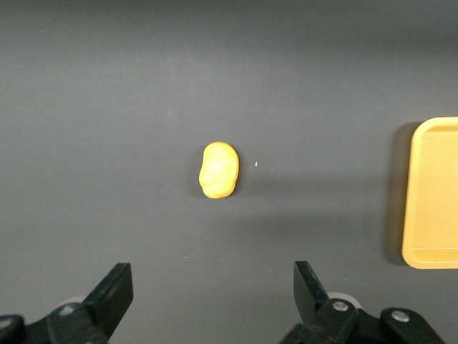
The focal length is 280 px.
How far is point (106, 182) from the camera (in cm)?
49.4
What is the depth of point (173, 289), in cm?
52.8
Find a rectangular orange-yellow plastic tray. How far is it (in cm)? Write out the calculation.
Location: (430, 244)
Edges: (430, 120), (430, 268)
Span in pixels = 268 - 120 = 148 px
Actual span ≈ 25.7 cm
Distance from the camera = focal length * actual span / span in pixels = 280 * 25.7 / 148 = 48.6 cm
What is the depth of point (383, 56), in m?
0.451
